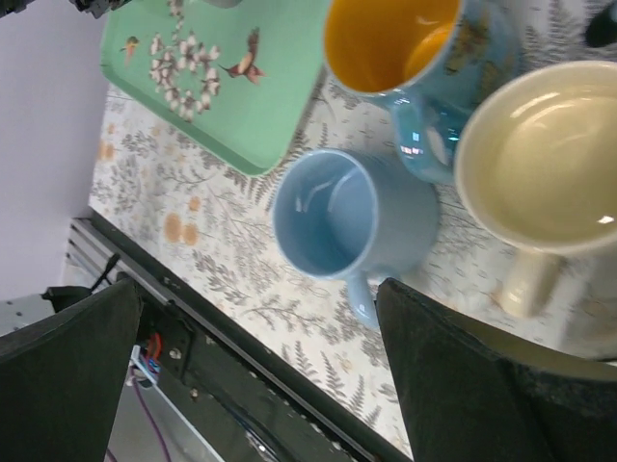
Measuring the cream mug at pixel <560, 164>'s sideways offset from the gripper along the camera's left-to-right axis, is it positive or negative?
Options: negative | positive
positive
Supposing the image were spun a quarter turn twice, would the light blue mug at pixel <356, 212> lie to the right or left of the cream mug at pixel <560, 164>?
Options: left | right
right
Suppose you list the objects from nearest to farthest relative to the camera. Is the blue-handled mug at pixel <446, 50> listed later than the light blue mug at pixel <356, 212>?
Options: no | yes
no
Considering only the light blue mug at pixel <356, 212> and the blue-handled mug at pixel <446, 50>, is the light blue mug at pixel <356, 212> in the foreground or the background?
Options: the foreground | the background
the background
